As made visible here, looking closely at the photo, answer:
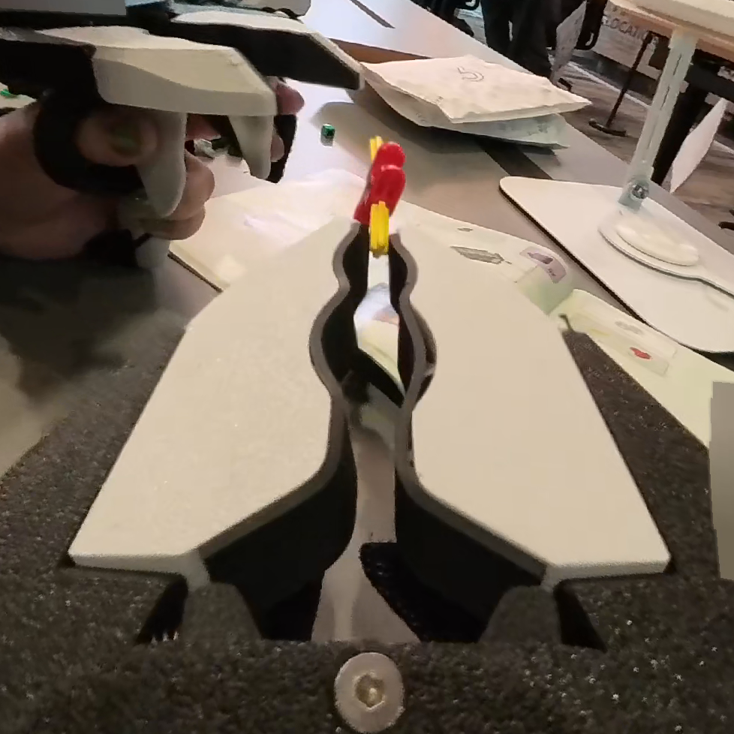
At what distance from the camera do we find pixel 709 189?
3025 millimetres

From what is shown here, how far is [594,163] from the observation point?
0.593 m

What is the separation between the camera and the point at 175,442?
0.259 ft

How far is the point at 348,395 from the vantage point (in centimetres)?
25.0

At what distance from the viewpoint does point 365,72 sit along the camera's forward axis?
53.4cm

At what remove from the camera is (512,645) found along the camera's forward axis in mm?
61

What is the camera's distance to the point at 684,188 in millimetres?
2927

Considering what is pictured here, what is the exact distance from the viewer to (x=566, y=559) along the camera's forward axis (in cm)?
6.7
